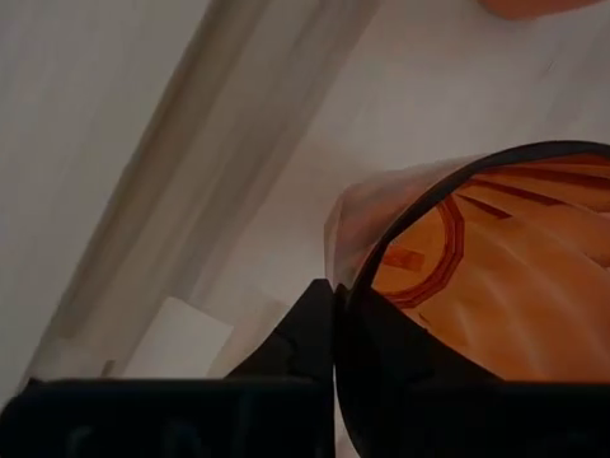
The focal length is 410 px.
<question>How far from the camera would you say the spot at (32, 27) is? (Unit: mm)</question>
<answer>155 millimeters from the camera.</answer>
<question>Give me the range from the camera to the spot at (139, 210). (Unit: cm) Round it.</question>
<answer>It's roughly 21 centimeters from the lens.</answer>
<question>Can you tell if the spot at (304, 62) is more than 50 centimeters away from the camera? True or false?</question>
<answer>False.</answer>
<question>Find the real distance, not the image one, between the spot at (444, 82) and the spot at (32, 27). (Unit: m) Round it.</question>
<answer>I'd say 0.19 meters.</answer>
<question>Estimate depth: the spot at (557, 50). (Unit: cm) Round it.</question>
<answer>Its depth is about 22 centimeters.</answer>
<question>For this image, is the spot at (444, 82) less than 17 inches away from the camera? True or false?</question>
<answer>True.</answer>
